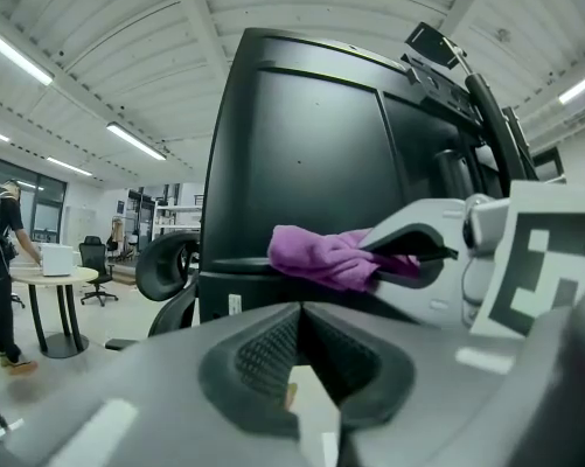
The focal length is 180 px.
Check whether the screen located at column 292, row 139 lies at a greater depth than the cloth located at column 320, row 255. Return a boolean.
True
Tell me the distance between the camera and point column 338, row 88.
Roughly 24.4 cm.
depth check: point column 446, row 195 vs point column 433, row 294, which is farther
Point column 446, row 195.
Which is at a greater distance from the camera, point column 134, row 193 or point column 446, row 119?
Point column 134, row 193.
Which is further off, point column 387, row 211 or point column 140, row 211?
Point column 140, row 211.
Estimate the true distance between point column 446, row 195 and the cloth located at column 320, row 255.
Roughly 29.1 cm.
